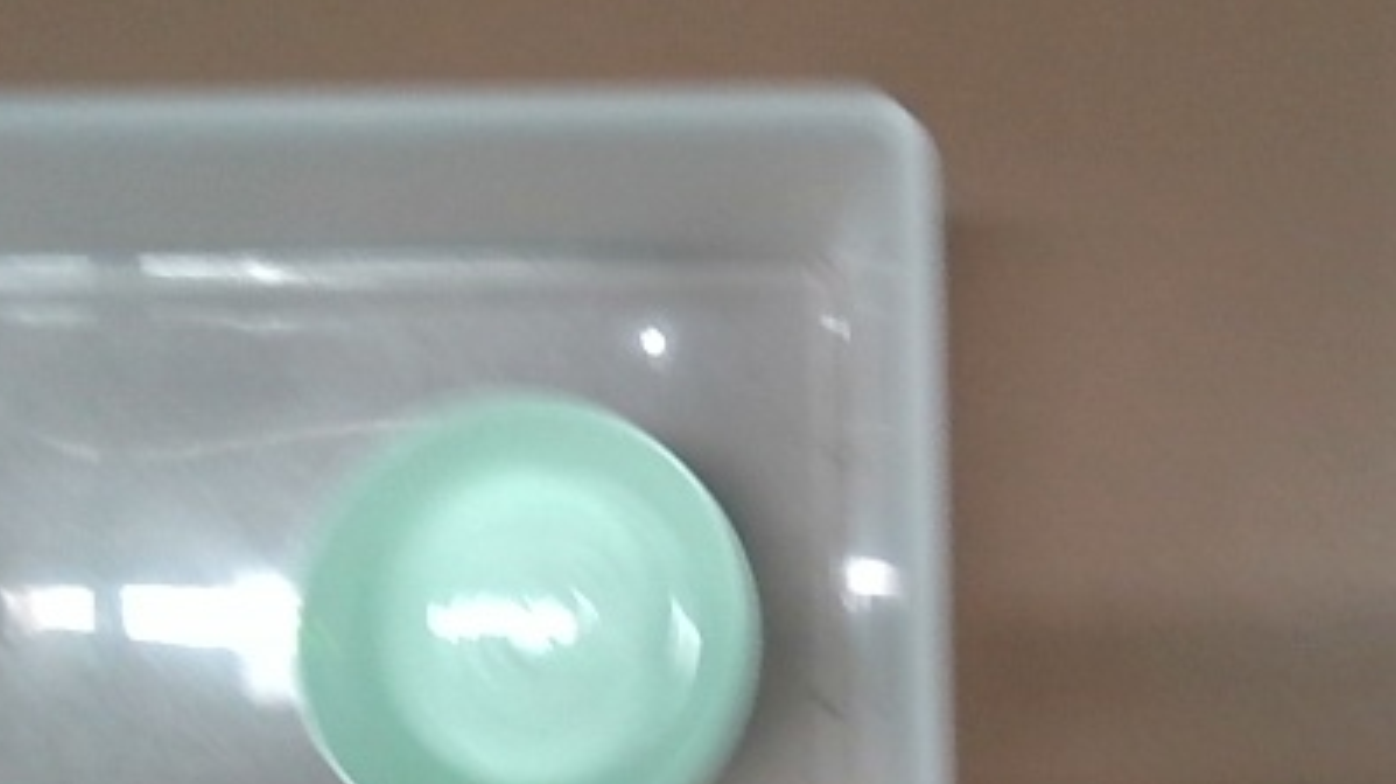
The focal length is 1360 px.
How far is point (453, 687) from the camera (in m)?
0.392
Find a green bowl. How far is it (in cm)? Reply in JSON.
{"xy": [526, 628], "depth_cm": 39.4}
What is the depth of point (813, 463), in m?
0.402
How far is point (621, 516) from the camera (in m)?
0.396
